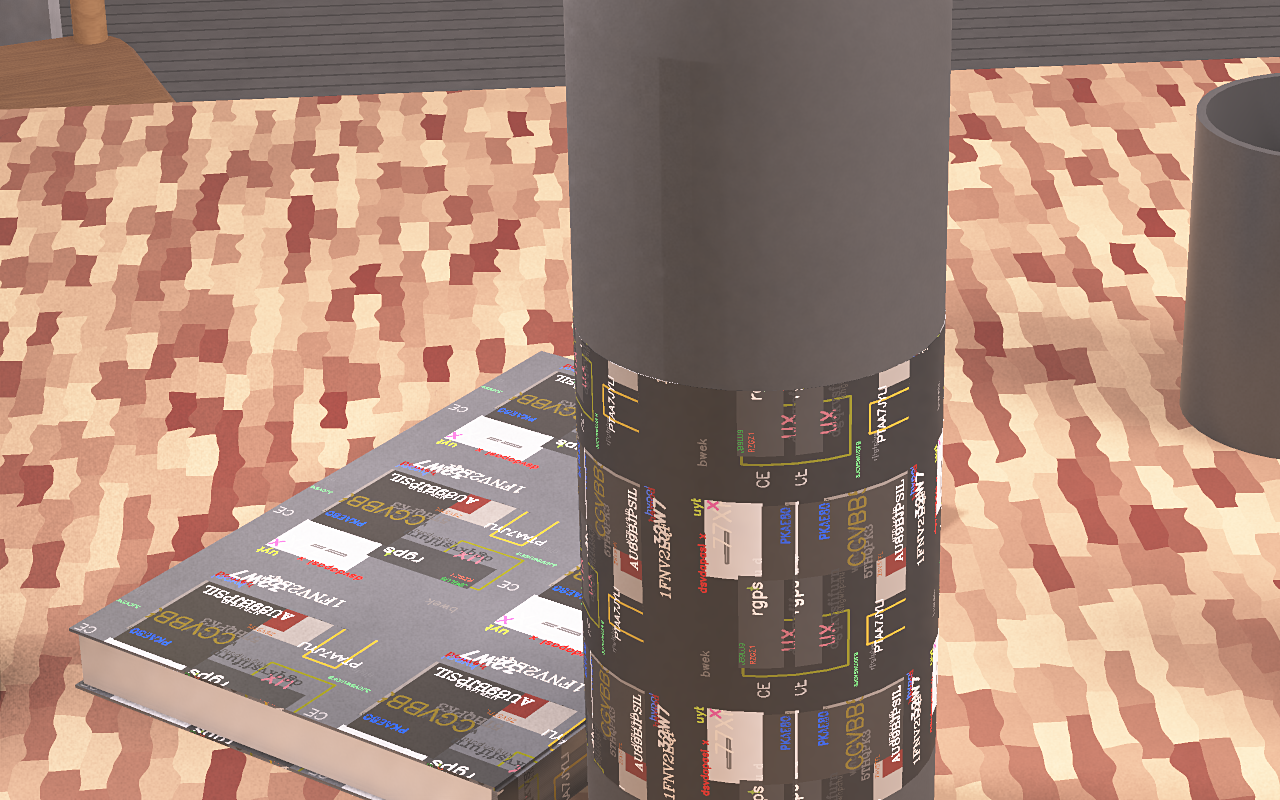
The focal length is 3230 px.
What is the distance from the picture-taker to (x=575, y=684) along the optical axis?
875mm

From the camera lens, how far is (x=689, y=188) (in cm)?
70.7

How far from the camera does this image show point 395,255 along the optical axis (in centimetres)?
119.7

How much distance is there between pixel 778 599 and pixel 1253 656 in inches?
8.88

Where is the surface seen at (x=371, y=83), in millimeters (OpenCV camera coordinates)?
(-326, -384, 3919)

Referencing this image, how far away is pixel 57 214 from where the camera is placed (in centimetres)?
124.0

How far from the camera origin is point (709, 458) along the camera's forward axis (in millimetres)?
734

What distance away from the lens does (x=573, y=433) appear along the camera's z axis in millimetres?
1015

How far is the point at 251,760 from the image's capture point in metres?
0.88

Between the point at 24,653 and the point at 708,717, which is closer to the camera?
the point at 708,717

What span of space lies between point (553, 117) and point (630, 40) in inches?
24.65

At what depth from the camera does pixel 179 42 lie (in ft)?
13.35

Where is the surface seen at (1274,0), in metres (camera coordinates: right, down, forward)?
(0.812, -0.511, 4.132)

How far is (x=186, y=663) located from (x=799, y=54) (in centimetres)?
29.3

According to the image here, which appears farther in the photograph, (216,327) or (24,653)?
(216,327)

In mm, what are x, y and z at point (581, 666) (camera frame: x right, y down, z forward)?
(-16, 73, 884)

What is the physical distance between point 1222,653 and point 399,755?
0.24 metres

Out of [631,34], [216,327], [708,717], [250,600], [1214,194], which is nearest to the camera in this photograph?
[631,34]

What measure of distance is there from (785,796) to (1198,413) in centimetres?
32.8

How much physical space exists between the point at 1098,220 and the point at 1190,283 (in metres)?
0.17

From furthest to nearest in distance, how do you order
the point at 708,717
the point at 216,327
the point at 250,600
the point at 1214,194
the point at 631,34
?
the point at 216,327, the point at 1214,194, the point at 250,600, the point at 708,717, the point at 631,34

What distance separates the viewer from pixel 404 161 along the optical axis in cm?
128.3

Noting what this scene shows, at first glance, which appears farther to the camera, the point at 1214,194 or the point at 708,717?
the point at 1214,194
